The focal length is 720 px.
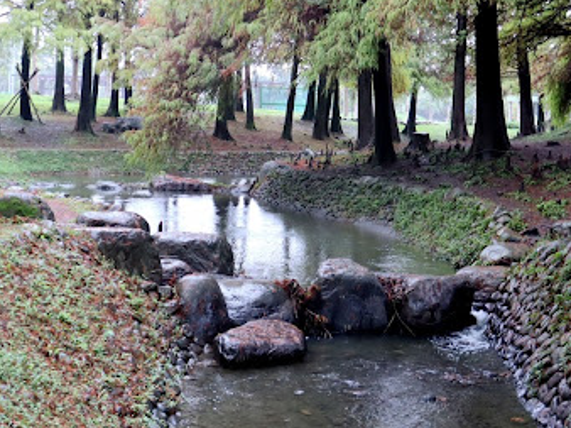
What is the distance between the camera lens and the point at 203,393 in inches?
254

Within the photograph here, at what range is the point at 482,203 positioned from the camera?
12.4 m

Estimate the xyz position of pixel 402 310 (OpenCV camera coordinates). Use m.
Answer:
(1.37, 1.11, 8.62)

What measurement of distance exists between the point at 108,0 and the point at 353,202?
13526 millimetres

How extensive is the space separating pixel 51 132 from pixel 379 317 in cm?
2122

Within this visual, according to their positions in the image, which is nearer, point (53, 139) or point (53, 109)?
point (53, 139)

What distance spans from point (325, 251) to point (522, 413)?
653 cm

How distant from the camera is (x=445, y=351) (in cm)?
796

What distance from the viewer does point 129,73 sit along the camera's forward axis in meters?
20.0

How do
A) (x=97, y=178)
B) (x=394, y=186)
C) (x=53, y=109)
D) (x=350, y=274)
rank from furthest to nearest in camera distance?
1. (x=53, y=109)
2. (x=97, y=178)
3. (x=394, y=186)
4. (x=350, y=274)

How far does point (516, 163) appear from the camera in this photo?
49.0 feet

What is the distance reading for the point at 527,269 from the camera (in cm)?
835

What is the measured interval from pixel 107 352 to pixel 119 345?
0.26 m

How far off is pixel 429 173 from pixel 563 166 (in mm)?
3364

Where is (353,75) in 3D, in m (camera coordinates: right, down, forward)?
(1.61, -3.27, 16.74)

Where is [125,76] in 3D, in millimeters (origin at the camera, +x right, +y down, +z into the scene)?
(-4576, -3921, 20194)

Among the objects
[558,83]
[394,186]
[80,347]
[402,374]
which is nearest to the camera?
[80,347]

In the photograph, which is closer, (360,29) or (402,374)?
(402,374)

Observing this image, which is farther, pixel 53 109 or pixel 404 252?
pixel 53 109

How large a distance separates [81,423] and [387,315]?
15.5 ft

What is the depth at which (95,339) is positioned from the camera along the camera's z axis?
621 centimetres

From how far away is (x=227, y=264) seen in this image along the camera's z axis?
9.93 meters

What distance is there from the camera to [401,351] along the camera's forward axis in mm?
7911
